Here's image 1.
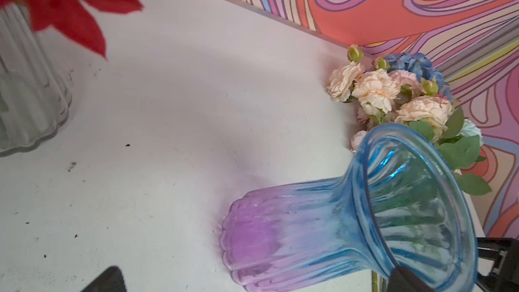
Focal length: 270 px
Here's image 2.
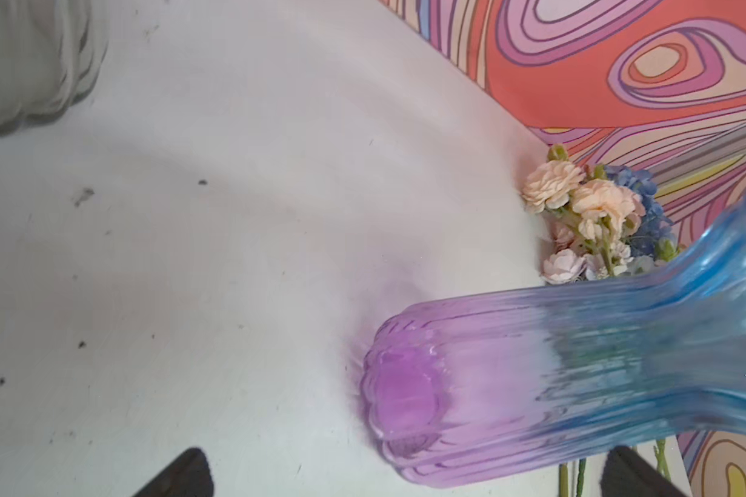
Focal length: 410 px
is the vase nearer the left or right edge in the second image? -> right
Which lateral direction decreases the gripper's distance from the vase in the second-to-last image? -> right
